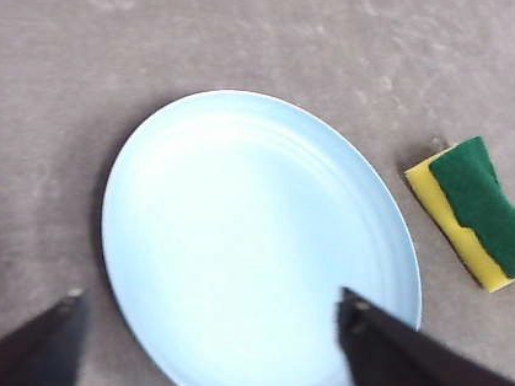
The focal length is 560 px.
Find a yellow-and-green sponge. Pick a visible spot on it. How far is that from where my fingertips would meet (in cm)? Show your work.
Where the fingertips would meet: at (213, 308), depth ≈ 13.3 cm
Yellow-and-green sponge: at (497, 240), depth ≈ 40.5 cm
Forward = object depth − fingertip depth = 40.5 − 13.3 = 27.2 cm
Right of the fingertips ≈ 20.5 cm
Down from the fingertips ≈ 0.5 cm
Straight-line distance = √(forward² + right² + down²) = √(27.2² + 20.5² + 0.5²) = 34.1 cm
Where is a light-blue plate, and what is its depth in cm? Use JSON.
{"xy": [243, 212], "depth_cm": 34.8}
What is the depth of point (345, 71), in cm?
45.9
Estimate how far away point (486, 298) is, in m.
0.41
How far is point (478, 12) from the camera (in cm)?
59.8
